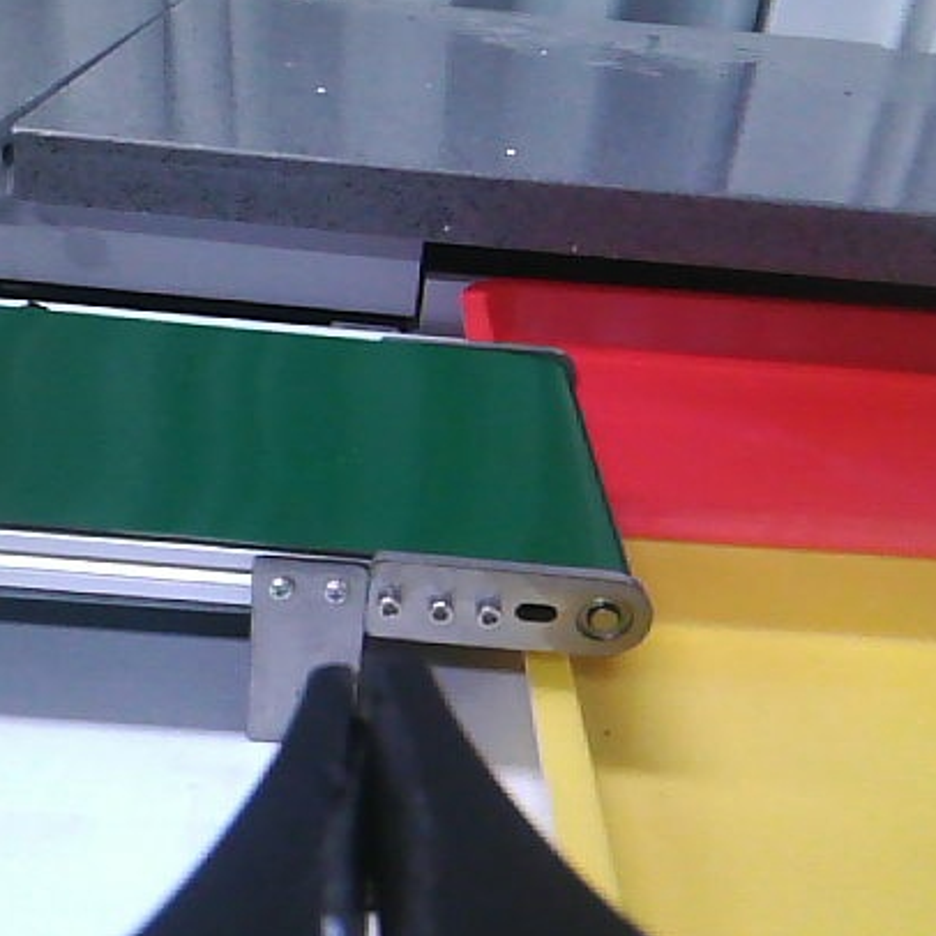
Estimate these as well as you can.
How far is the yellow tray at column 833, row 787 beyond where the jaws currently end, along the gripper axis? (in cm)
18.8 centimetres
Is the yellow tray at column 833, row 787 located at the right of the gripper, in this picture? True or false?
true
